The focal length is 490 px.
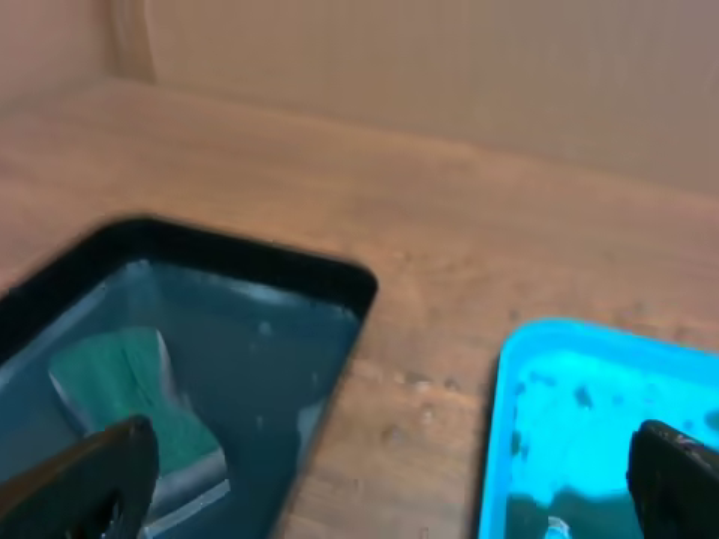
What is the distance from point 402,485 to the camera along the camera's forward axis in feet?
0.75

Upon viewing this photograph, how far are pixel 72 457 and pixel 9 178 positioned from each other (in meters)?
0.46

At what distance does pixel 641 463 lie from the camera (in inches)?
3.45

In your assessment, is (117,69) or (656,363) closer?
(656,363)

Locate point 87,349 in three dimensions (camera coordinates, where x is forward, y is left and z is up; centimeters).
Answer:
(26.4, 14.2, -4.2)

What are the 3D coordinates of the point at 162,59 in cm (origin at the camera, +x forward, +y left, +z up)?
(64.5, 25.3, 27.2)

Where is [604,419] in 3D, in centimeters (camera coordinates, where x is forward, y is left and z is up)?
(26.1, -13.7, -8.4)

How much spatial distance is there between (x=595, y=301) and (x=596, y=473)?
148mm

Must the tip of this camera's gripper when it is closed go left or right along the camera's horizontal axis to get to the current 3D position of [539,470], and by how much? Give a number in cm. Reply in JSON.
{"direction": "right", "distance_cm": 8.4}

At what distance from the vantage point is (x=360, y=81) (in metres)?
0.57

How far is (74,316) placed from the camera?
0.30m

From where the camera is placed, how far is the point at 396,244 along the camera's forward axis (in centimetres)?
39.1

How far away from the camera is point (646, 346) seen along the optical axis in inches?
11.29

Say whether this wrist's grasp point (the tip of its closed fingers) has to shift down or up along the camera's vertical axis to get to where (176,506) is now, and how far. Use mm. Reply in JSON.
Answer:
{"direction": "down", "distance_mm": 68}

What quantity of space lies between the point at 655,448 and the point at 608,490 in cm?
17.7

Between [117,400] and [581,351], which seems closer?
[117,400]

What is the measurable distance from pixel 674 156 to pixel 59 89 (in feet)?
2.38

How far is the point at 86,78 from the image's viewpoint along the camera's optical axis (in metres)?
0.65

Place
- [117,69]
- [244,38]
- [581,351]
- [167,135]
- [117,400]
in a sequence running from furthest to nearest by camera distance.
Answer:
[117,69], [244,38], [167,135], [581,351], [117,400]

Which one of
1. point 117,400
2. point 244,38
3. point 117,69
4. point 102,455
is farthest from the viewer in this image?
point 117,69

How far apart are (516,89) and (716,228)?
0.815 ft

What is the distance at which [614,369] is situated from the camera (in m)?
0.29

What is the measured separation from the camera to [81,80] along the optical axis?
0.64m

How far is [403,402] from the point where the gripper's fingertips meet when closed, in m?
0.18

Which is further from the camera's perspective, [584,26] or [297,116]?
[297,116]

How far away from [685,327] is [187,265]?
1.149 feet

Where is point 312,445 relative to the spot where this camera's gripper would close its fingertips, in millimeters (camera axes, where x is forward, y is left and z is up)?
(145, 29, -52)
